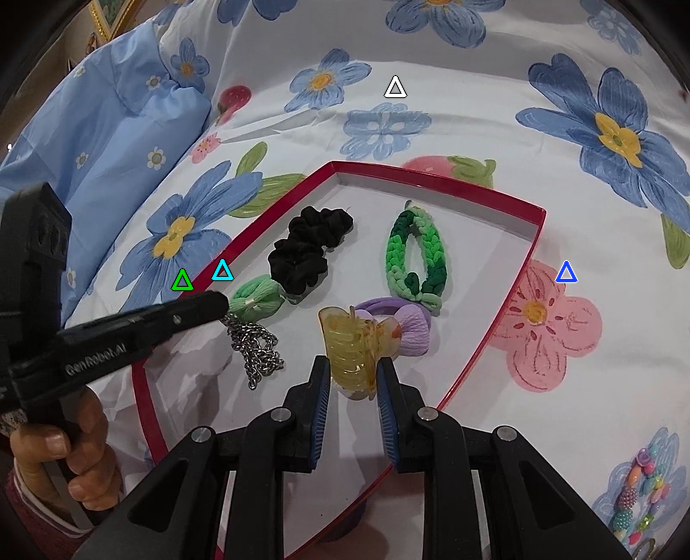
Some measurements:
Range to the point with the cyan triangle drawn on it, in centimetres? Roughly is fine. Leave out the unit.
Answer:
22
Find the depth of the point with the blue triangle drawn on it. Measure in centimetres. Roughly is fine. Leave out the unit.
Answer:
13
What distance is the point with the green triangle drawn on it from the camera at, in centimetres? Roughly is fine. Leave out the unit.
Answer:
25
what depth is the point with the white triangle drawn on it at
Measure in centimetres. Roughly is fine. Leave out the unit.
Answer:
27
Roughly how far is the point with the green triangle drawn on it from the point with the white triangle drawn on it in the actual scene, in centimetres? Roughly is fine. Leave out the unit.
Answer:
36
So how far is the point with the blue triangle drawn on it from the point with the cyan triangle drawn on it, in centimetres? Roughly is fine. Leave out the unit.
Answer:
27
